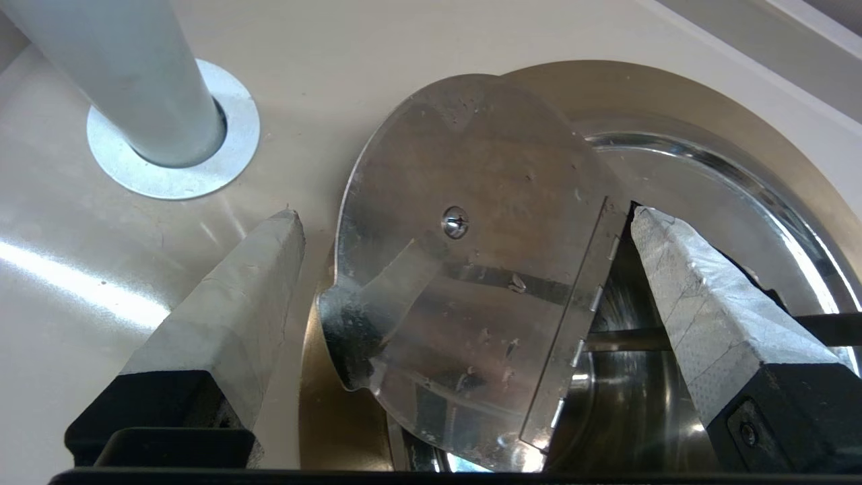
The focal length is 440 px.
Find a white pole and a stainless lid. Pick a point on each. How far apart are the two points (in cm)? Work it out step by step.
White pole: at (135, 87), depth ≈ 12.0 cm
Stainless lid: at (472, 302), depth ≈ 15.5 cm
Offset across the image ≈ 11.5 cm
Depth offset = 15.5 - 12.0 = 3.5 cm
Total distance = √(offset across the image² + depth offset²) = √(11.5² + 3.5²) = 12.0 cm
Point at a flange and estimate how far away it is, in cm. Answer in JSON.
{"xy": [673, 101], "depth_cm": 23.0}
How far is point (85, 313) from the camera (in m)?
0.15
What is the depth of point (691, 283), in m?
0.10
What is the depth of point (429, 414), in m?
0.14
